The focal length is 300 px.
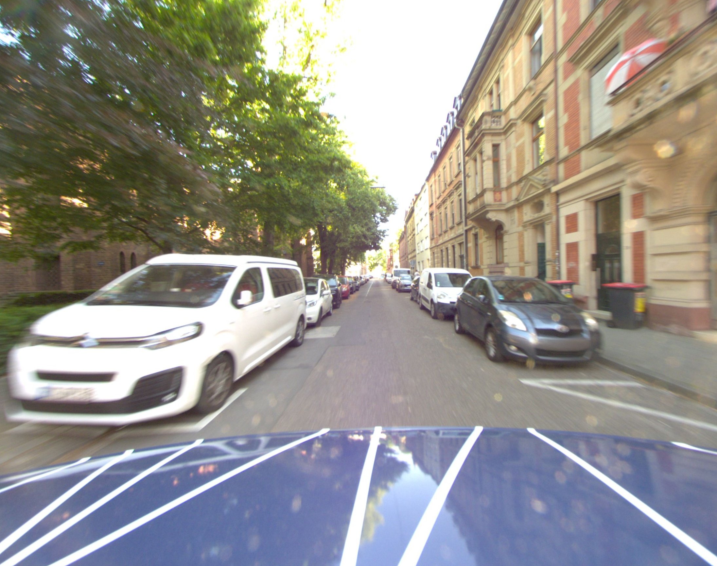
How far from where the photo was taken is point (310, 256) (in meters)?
58.6

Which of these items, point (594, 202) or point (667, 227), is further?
point (594, 202)

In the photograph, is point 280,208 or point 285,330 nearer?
point 285,330

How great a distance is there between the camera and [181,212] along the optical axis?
685 cm

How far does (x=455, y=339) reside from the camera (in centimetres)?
747

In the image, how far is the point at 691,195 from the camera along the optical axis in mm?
5289

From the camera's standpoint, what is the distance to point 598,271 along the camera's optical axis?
26.4 feet

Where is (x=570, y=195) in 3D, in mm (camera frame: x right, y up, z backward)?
(6725, 2767, -8896)

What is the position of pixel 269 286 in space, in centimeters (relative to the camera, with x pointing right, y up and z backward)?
(-158, -6, -553)

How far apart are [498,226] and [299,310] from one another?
1203 centimetres

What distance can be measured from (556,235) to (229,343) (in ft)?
34.4

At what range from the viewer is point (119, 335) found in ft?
10.6

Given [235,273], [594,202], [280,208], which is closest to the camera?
[235,273]

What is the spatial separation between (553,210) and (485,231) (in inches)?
228

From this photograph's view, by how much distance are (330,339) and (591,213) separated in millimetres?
8336

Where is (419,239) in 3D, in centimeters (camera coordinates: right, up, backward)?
(886, 627, -4202)

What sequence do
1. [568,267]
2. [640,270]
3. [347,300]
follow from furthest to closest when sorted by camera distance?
[347,300] > [568,267] > [640,270]

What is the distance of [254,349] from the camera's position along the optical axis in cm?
465

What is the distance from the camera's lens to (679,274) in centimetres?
556

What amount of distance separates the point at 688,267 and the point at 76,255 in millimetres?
22936

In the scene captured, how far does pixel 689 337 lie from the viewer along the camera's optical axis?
5364 millimetres

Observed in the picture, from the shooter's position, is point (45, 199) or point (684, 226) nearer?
point (684, 226)

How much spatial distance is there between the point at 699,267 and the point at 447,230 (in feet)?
66.1
